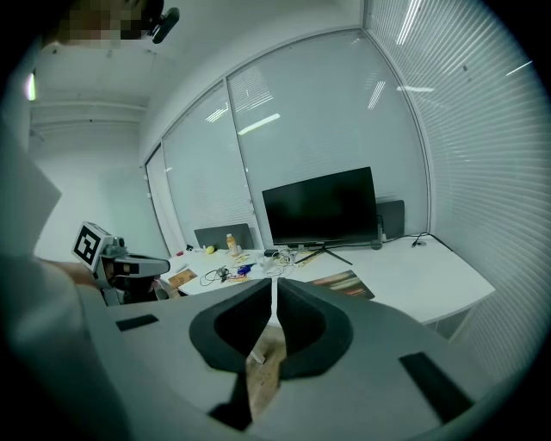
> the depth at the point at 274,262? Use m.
Roughly 0.825 m.
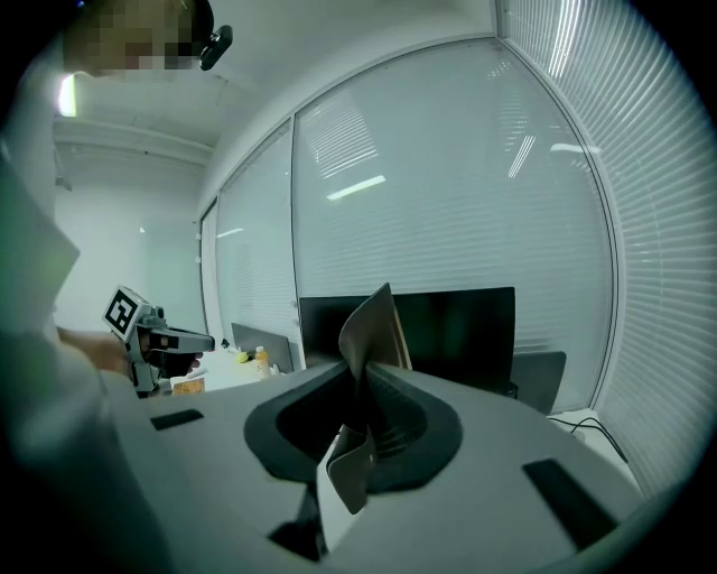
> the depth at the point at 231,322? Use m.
Roughly 1.255 m.
